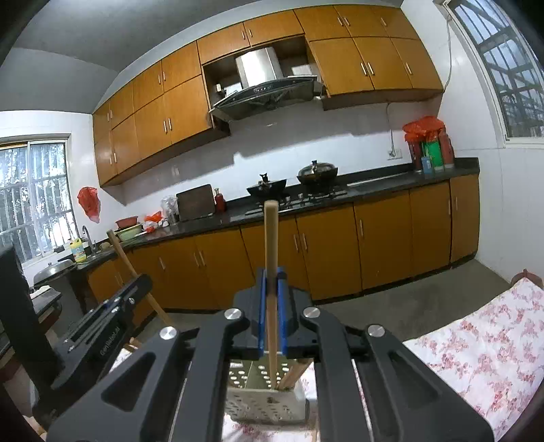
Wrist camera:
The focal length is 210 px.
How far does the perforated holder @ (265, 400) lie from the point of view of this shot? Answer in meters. 0.185
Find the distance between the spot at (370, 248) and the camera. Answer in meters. 1.290
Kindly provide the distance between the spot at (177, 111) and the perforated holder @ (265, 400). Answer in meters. 1.903
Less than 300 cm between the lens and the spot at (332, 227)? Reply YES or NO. YES
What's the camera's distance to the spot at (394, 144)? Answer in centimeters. 158.6
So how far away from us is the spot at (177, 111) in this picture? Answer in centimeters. 147.7
